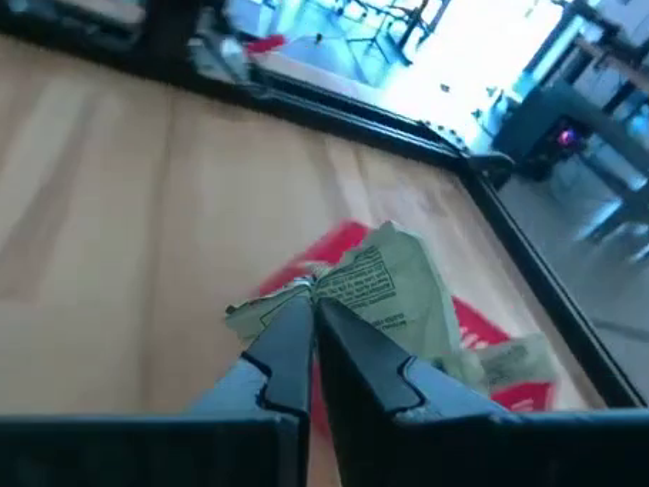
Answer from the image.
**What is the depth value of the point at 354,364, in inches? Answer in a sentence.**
Seen from the camera, the point at 354,364 lies at a depth of 2.9 inches.

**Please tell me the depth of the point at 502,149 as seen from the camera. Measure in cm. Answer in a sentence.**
The estimated depth of the point at 502,149 from the camera is 340.2 centimetres.

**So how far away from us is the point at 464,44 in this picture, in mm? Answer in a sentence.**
From where the picture was taken, the point at 464,44 is about 4167 millimetres away.

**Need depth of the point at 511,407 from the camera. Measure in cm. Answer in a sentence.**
From the lens, the point at 511,407 is about 27.4 centimetres away.

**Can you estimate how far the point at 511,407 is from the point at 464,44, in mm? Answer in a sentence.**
The Euclidean distance from the point at 464,44 to the point at 511,407 measures 4437 millimetres.

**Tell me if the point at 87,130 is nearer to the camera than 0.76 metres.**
yep

